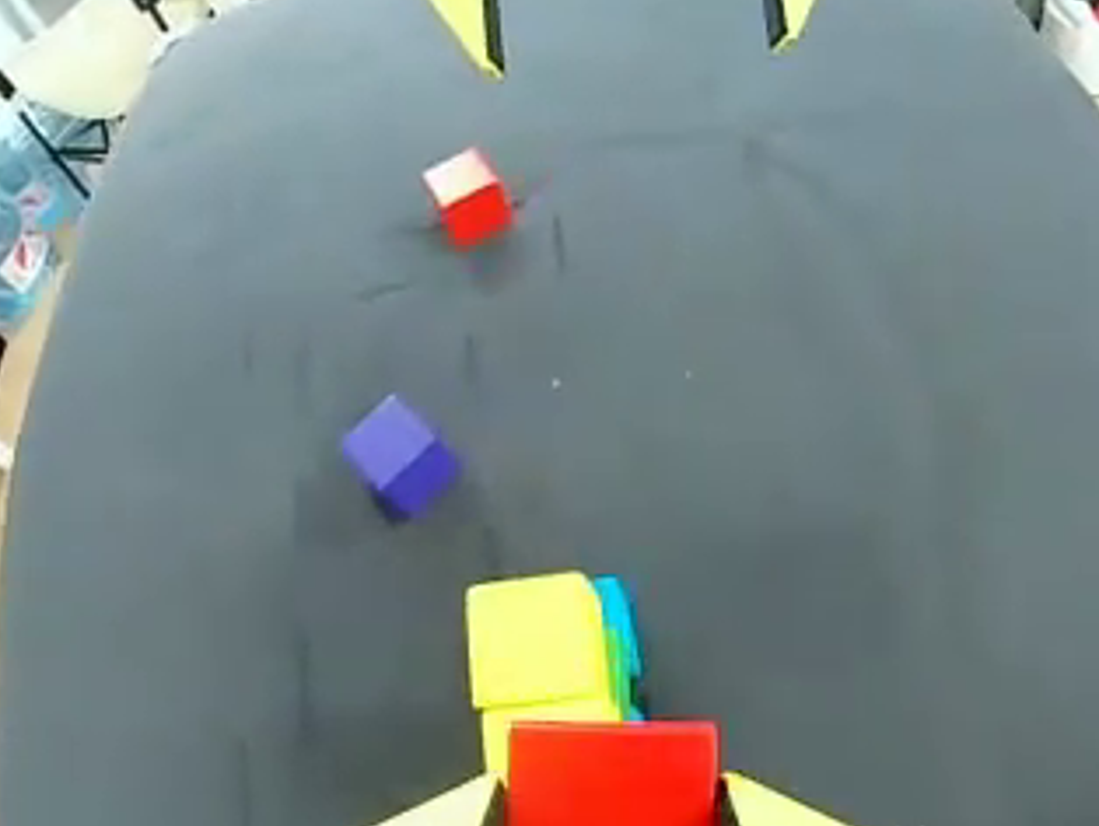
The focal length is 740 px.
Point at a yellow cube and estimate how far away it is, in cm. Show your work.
Position in the image: (530, 628)
Endpoints: (470, 647), (602, 634)
Span in pixels = √((602 - 470)² + (647 - 634)²) = 133 px
Real span ≈ 3.3 cm
Distance from the camera = focal length × real span / span in pixels = 740 × 3.3 / 133 = 18.4 cm
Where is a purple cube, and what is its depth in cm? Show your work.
Position in the image: (390, 446)
Endpoints: (362, 421), (436, 495)
Span in pixels = √((436 - 362)² + (495 - 421)²) = 105 px
Real span ≈ 4.1 cm
Distance from the camera = focal length × real span / span in pixels = 740 × 4.1 / 105 = 28.9 cm
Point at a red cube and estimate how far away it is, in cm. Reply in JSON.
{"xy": [610, 803], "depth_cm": 10.2}
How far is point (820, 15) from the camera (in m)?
0.380
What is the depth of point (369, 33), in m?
0.431
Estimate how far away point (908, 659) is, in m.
0.247
